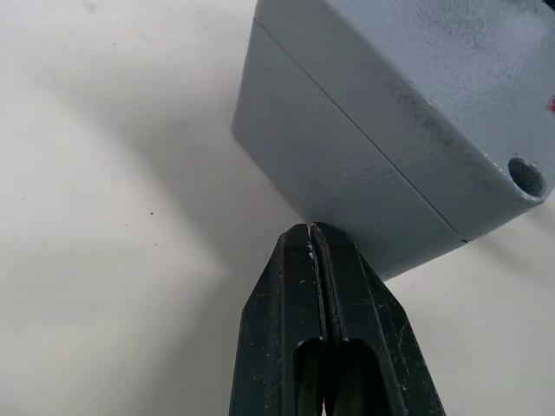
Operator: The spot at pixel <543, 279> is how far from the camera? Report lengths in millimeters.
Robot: 128mm.
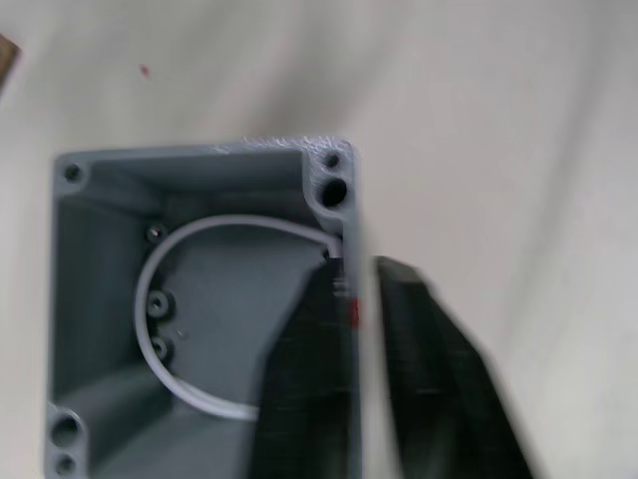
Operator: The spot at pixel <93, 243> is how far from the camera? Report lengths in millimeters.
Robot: 108mm.
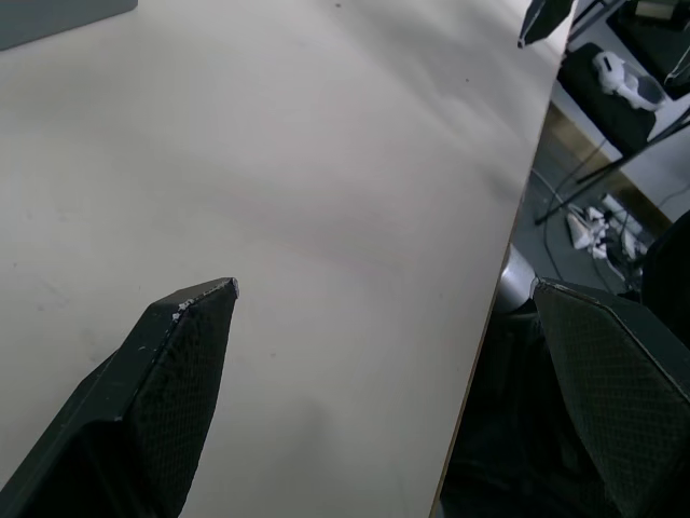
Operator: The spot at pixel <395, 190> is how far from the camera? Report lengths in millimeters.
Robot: 196mm.
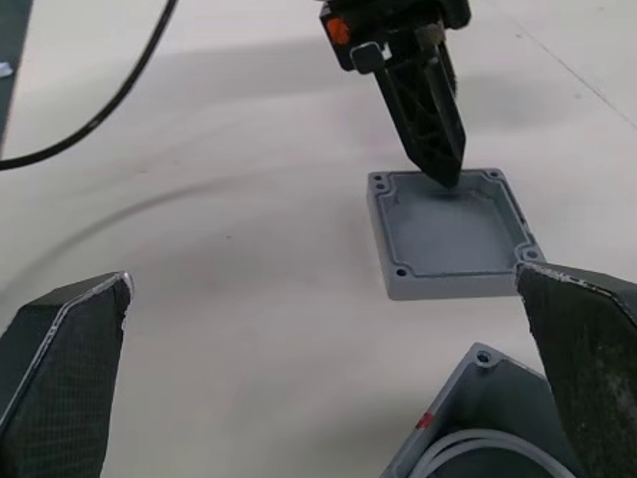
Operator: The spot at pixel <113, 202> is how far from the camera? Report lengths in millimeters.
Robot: 288mm.
